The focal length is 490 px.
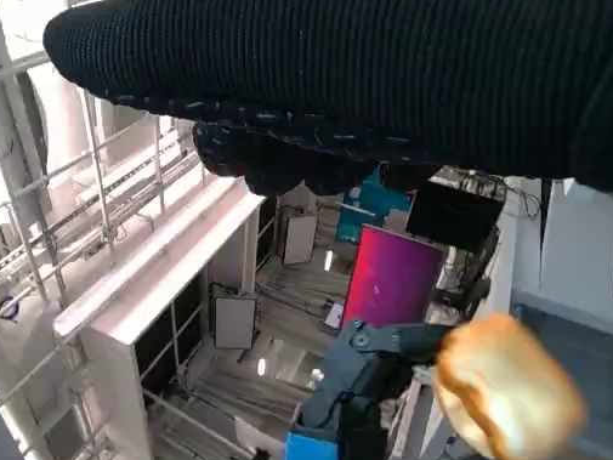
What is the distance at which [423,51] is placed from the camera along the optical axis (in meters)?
0.090

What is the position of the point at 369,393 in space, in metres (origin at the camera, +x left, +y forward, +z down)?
(-0.031, 0.241, 0.081)

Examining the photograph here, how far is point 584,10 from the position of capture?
7.8 cm

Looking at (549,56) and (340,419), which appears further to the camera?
(340,419)

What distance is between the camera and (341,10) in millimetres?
93

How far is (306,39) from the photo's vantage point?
94mm

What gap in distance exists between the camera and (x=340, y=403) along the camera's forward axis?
0.233 metres

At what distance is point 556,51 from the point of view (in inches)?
3.23

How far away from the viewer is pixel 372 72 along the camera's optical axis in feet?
0.306

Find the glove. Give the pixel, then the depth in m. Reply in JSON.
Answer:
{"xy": [396, 61], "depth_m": 0.092}

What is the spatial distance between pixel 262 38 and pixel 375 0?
2.2cm

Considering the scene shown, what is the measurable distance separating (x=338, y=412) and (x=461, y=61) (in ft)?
0.605

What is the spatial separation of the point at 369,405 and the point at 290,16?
7.76 inches

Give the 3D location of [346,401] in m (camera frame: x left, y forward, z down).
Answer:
(-0.019, 0.234, 0.082)

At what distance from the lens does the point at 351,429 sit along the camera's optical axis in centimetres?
23.2

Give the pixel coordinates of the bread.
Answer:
(508, 388)
